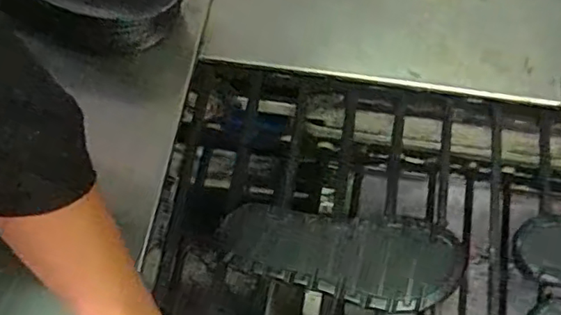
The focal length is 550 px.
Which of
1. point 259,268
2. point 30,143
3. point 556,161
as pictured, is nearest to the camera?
point 30,143

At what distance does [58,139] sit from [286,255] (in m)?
0.289

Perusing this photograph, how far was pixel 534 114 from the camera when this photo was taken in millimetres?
696

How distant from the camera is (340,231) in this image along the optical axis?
639mm

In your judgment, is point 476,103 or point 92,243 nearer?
point 92,243

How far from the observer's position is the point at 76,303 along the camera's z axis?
45.2cm

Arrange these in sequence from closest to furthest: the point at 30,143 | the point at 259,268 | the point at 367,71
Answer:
the point at 30,143 < the point at 259,268 < the point at 367,71

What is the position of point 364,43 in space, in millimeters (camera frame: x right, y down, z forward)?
(110, -149, 714)

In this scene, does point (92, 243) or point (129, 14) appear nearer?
point (92, 243)

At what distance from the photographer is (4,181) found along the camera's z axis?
42.8cm

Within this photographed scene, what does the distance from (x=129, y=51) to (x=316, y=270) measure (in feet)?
1.175

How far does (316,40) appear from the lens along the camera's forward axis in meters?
0.723

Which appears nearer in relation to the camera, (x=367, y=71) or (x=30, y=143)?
(x=30, y=143)

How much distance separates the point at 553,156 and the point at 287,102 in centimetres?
45.8

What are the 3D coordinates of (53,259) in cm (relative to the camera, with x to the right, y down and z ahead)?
(-17.6, 8.0, 45.0)

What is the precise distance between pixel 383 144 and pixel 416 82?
0.257m

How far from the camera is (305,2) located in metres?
0.754

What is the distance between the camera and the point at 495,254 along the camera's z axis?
0.671 meters

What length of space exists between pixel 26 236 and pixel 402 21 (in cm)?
51.1

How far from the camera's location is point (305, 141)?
0.969 meters

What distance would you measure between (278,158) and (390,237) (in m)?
0.404

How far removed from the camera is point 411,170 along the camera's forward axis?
3.083 ft

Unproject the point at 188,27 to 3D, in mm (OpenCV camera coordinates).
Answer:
(-118, -170, 746)
